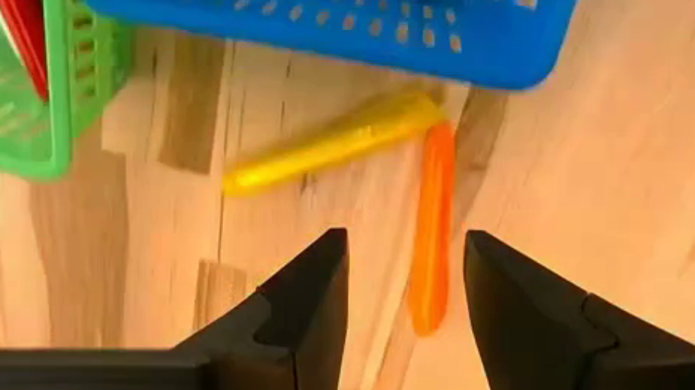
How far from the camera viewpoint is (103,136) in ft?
0.631

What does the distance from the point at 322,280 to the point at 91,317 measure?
198mm

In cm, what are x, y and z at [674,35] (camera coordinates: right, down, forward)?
(11.1, -5.4, 15.5)

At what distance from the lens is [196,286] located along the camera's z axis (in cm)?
21.9

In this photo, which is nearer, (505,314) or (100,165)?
(505,314)

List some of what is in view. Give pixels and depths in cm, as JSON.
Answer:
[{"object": "yellow marker", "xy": [334, 148], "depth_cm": 17.7}, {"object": "orange marker", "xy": [432, 221], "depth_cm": 18.7}]

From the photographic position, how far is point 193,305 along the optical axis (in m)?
0.224

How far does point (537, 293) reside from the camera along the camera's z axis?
75mm

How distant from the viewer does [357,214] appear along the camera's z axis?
194 millimetres

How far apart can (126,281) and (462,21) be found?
18.1 centimetres

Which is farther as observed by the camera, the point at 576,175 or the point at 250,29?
the point at 576,175

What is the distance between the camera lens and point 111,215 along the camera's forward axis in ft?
0.682

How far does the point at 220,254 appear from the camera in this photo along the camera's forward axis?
210 mm

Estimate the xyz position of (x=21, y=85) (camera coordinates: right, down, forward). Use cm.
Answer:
(-11.1, -3.7, 16.7)

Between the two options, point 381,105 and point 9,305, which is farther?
point 9,305

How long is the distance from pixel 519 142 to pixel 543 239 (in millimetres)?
43

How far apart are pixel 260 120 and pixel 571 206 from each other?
0.124m

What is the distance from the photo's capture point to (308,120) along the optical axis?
180 millimetres
